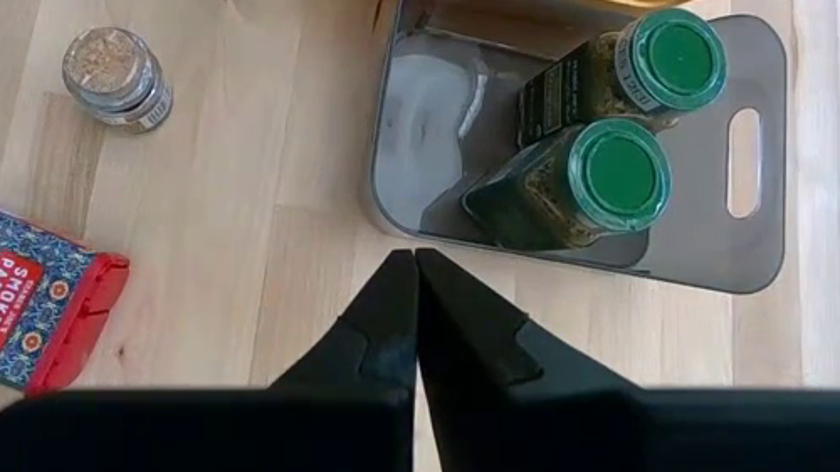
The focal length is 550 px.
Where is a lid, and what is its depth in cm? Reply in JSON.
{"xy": [620, 168], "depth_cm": 21.4}
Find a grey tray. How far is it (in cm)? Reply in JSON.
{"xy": [486, 29], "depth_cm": 32.2}
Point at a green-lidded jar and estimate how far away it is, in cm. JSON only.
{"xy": [578, 188], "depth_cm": 21.0}
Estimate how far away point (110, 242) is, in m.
0.286
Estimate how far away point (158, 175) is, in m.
0.295
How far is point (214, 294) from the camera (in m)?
0.290
